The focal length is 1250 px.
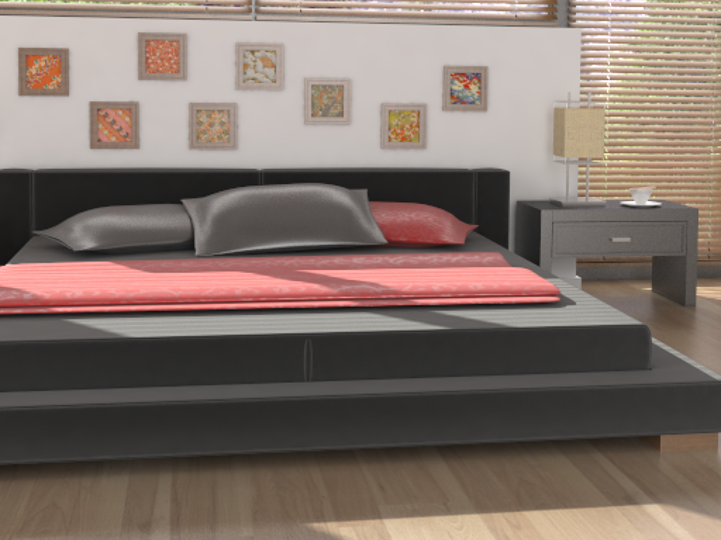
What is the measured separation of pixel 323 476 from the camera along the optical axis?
308 cm

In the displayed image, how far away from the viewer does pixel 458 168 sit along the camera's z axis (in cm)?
555

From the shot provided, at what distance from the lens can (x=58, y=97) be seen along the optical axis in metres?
5.27

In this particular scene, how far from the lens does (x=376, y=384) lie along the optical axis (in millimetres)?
3194

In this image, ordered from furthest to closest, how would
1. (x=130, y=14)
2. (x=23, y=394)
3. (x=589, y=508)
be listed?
(x=130, y=14), (x=23, y=394), (x=589, y=508)

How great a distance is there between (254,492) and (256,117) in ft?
8.89

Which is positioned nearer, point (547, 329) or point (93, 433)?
point (93, 433)

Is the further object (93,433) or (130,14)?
(130,14)

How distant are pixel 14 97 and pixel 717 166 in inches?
129

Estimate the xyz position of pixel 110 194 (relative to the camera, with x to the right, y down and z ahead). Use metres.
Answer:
(-1.02, -0.31, 5.18)

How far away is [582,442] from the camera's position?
335 centimetres

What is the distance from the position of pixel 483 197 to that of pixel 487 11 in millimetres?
992

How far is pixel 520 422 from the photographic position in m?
3.16

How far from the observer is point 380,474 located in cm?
309

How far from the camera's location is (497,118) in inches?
218

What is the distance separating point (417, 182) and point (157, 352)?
7.77 feet

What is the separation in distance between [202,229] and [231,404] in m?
1.71

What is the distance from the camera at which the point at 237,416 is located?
121 inches

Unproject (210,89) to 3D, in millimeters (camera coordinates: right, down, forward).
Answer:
(-641, -775, 5347)

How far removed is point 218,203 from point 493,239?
132 centimetres

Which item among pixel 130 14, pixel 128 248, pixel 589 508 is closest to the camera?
pixel 589 508

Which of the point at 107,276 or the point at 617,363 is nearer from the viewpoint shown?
the point at 617,363

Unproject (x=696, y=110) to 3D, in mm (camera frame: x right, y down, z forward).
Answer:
(1648, -781, 6006)
